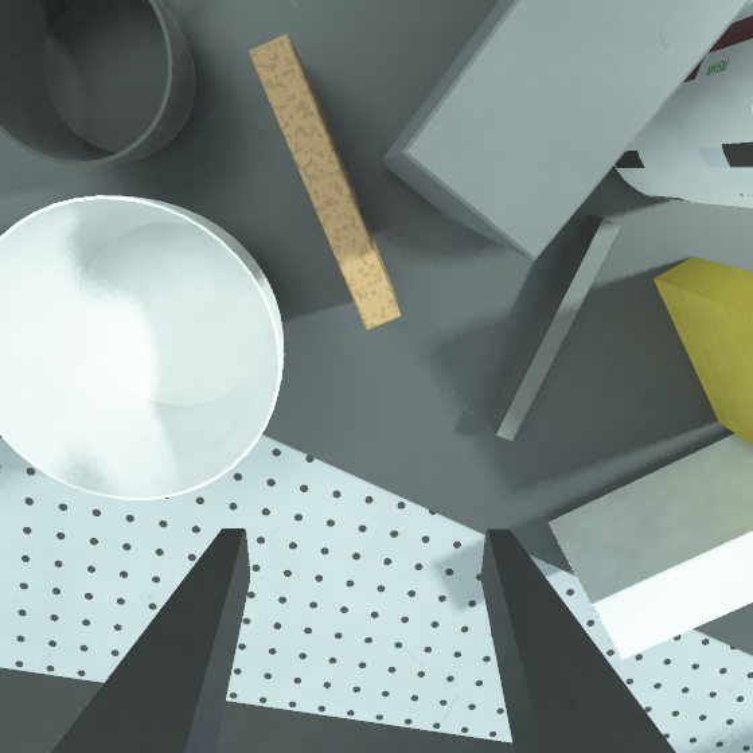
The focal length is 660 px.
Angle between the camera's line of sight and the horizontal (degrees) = 73
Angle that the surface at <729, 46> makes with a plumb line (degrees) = 0
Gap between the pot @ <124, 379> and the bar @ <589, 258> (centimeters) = 10.6
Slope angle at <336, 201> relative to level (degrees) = 0
